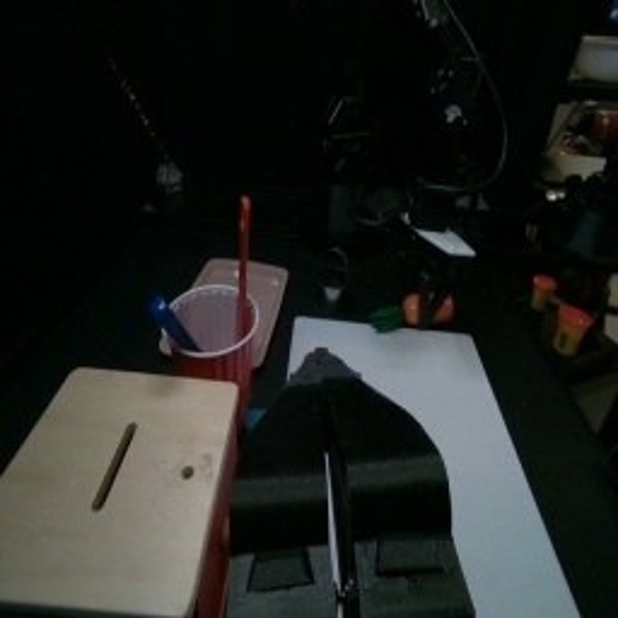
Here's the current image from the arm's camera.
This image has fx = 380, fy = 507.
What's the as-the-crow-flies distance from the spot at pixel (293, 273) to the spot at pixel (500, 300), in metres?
Somewhere around 0.352 metres.
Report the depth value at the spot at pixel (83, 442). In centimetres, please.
Roughly 27.4 centimetres.
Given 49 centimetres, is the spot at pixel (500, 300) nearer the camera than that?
no
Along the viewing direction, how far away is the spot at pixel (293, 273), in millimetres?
The depth is 659 millimetres.
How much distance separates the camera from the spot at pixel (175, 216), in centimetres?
Roughly 77.2 centimetres from the viewpoint.
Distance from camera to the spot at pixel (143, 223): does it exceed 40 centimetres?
yes
